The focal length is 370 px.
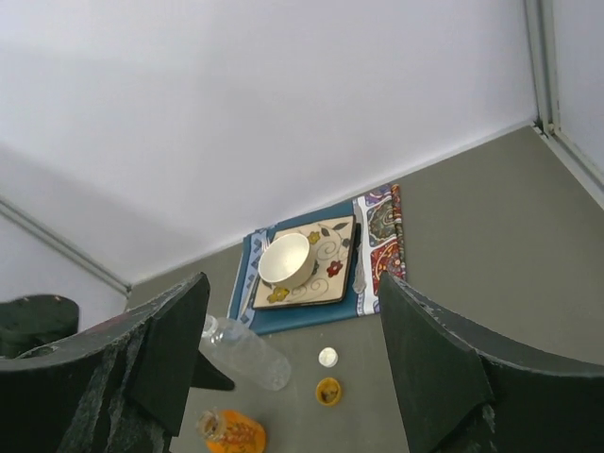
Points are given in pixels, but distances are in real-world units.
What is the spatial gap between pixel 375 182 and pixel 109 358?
0.830 meters

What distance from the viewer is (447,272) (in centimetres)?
60.7

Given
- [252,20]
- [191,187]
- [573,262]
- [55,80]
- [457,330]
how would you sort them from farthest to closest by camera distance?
[191,187], [55,80], [252,20], [573,262], [457,330]

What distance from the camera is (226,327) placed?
536 millimetres

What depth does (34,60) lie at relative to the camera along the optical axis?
0.688 meters

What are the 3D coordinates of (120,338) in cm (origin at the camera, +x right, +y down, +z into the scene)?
(-4.0, 2.4, 8.1)

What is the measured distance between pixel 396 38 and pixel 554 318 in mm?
521

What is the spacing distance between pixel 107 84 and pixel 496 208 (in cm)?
76.8

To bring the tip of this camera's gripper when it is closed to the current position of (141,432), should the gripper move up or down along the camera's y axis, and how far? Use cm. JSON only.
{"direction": "down", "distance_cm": 2.7}

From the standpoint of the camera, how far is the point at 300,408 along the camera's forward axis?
0.588m

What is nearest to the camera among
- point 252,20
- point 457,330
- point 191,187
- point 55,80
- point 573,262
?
point 457,330

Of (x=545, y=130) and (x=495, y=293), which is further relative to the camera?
(x=545, y=130)

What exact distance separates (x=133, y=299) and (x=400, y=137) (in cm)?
88.4

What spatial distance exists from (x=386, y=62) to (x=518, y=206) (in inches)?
13.79

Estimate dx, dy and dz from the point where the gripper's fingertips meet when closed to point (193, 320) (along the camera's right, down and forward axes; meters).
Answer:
(-0.033, 0.011, -0.022)

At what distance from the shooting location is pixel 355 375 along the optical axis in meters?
0.577

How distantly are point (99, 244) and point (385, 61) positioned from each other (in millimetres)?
882

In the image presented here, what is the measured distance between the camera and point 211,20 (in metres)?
0.642

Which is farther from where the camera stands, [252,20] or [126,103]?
[126,103]

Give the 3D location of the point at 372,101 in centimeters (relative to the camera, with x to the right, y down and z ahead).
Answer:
(14.2, -25.8, 74.2)

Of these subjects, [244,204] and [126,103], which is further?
[244,204]

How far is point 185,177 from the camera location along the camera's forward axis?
874 mm

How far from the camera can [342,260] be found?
0.724 metres

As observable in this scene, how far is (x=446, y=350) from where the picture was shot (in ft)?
0.269

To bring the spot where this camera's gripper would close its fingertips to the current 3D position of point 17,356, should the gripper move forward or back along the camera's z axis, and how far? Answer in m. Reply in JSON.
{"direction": "forward", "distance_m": 0.129}

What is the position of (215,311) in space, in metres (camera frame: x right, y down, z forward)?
(-0.197, 0.188, 0.844)

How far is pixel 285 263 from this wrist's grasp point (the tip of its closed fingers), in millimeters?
613
